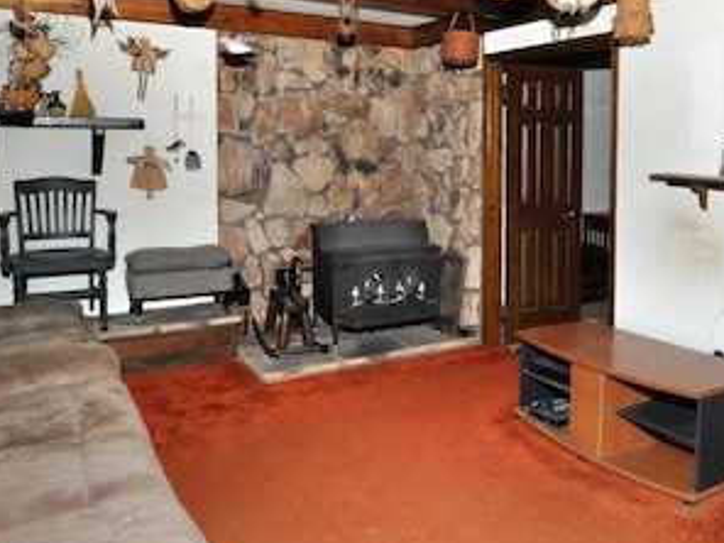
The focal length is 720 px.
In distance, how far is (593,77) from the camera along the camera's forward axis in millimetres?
6825

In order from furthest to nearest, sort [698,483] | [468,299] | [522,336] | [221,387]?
1. [468,299]
2. [221,387]
3. [522,336]
4. [698,483]

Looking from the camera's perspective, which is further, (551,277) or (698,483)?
(551,277)

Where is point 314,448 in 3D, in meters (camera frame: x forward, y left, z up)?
(3.47, 0.18, -0.79)

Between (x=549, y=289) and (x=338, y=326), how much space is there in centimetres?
151

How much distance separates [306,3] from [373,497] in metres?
3.27

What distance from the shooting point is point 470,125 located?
5.00m

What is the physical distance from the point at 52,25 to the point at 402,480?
146 inches

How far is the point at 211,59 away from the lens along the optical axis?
5.26 metres

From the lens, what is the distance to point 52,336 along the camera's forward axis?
359 cm

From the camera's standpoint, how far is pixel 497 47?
4.69 metres

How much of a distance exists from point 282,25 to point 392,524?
3679 millimetres

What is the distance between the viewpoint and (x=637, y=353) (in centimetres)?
313

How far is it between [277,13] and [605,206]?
3.62m

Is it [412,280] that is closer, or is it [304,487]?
[304,487]

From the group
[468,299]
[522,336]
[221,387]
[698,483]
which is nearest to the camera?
[698,483]

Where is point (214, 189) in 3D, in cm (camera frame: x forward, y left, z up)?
(543, 100, 60)

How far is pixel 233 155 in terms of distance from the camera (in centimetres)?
543

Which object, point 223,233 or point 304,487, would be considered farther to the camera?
point 223,233

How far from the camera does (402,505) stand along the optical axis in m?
2.89

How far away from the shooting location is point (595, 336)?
3.44 m

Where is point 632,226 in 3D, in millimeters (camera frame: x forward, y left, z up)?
(3693, -1457, 237)

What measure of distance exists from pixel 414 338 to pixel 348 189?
1.35 m
